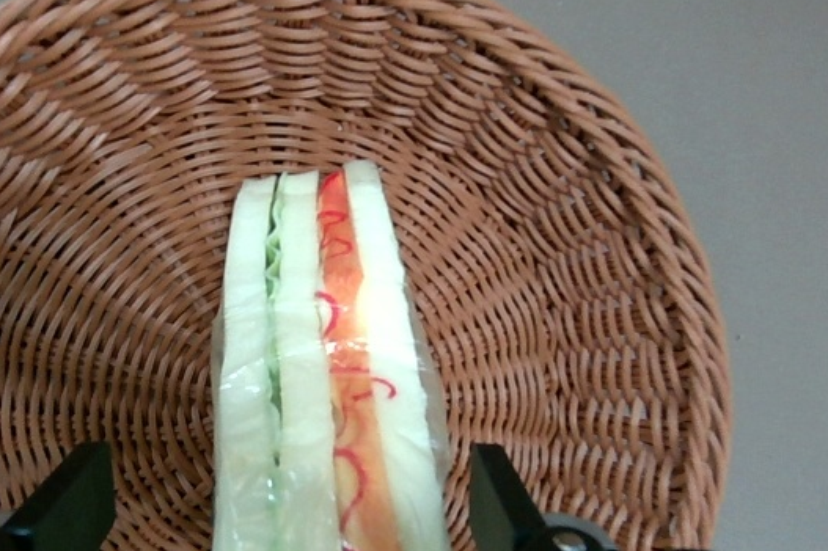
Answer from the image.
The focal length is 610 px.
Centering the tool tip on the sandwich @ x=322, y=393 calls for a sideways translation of 0.3in to the right.
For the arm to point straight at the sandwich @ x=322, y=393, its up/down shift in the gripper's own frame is 0.9in up.
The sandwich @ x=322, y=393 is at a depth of 5.6in.
